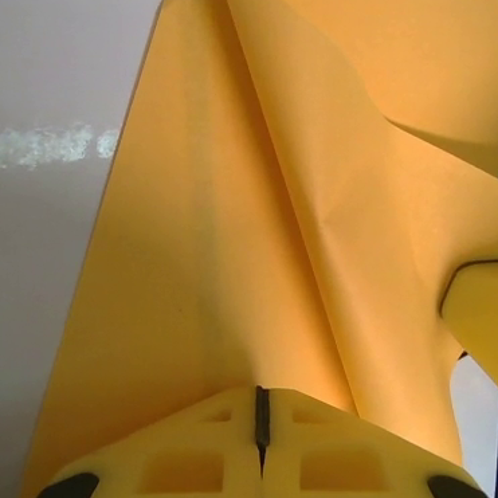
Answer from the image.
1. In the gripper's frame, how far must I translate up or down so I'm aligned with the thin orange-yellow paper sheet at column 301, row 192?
39 mm up
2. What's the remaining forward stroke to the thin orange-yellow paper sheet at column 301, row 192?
~8 mm
